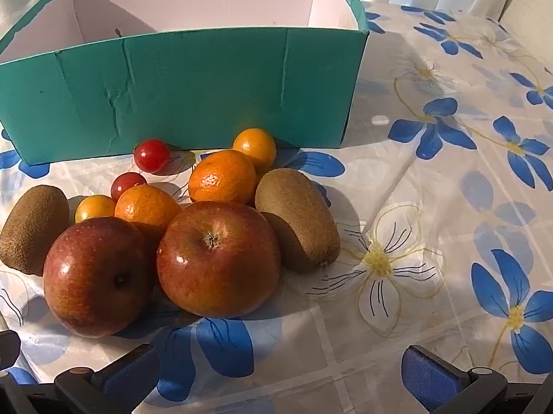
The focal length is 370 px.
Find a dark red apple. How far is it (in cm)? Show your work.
Position in the image: (218, 257)
Opposite edges: (156, 259), (280, 259)
Apparent span = 280 - 156 = 124 px
True span ≈ 6.4 cm
Distance = focal length * true span / apparent span = 370 * 6.4 / 124 = 19.1 cm
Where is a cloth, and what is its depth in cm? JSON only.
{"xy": [502, 241], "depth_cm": 25.8}
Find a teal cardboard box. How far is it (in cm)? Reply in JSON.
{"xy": [195, 51], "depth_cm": 19.8}
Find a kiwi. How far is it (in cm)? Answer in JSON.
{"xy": [289, 201], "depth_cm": 21.9}
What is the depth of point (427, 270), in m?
0.24
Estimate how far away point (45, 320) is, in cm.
20.5
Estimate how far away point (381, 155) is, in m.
0.29
